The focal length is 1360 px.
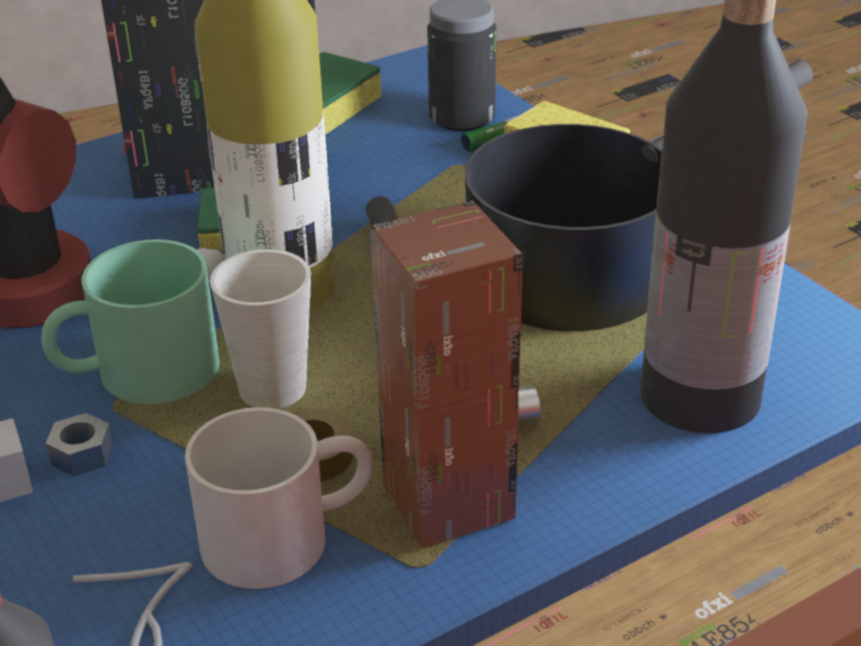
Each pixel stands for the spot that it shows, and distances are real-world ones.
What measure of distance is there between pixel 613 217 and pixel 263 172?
32.8 cm

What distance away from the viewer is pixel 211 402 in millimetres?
999

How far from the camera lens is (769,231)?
0.872 meters

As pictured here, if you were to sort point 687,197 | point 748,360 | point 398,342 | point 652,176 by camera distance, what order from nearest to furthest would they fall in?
point 398,342 < point 687,197 < point 748,360 < point 652,176

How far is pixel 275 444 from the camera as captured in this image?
879 mm

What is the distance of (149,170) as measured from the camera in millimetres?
1228

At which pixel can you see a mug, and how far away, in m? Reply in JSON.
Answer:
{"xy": [144, 336], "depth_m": 0.962}

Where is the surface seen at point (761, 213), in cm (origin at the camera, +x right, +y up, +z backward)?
(20.9, 6.9, -85.9)

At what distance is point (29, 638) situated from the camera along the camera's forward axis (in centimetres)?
66.3

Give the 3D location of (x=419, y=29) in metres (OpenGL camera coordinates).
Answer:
(-0.030, 0.787, -3.642)

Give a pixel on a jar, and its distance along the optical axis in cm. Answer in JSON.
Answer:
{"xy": [462, 64], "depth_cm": 129.2}

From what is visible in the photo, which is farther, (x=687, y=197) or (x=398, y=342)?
(x=687, y=197)

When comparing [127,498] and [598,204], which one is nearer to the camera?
[127,498]

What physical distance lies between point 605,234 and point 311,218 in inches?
8.88

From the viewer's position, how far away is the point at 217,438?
864mm

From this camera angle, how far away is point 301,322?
37.66 inches

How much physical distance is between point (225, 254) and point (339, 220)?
0.157 metres

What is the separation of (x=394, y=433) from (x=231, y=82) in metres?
0.289

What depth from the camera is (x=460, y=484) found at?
0.854 m
